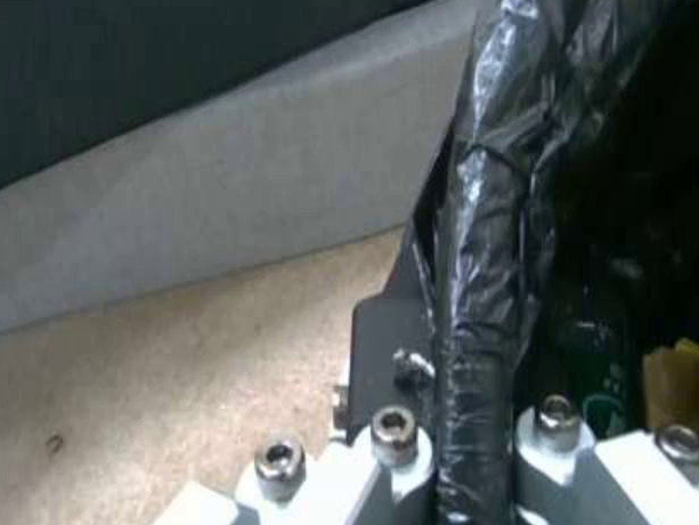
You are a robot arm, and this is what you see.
Find the distance between the point at (x=335, y=124) and the camera. Report lengths in centimeters.
The distance between the lens and the point at (x=335, y=124) is 53.6 cm.
How far away from the viewer does the point at (x=180, y=269) sit (centimeters)?
From where the picture was taken, the point at (x=180, y=269) is about 59.9 cm away.
Along the viewing direction, how far away is the point at (x=251, y=331) (centimeters)?
Along the camera's viewing axis, the point at (x=251, y=331) is 57.1 cm out.
Determine whether the point at (x=167, y=38) or the point at (x=135, y=255) is closer to the camera.
Of the point at (x=167, y=38) and the point at (x=135, y=255), the one in front from the camera's view is the point at (x=167, y=38).
Tell me the distance between the point at (x=135, y=255) and the point at (x=360, y=204). Report lengths in centimeters.
From the point at (x=135, y=255) to the point at (x=360, y=204) it is 23.6 cm.
Less than 30 cm between the lens and the point at (x=119, y=42)? True or false?
false
Tell me how far into the scene the point at (x=360, y=204) sits, measured from the camera. Report lengths in centimeters.
Relative to the camera, the point at (x=360, y=204) sits at a depth of 59.4 cm.
How long would a straight line from the point at (x=335, y=124) to the point at (x=167, y=38) be (centimeters)?
The point at (x=167, y=38) lies at a distance from the point at (x=335, y=124) of about 16.2 cm.
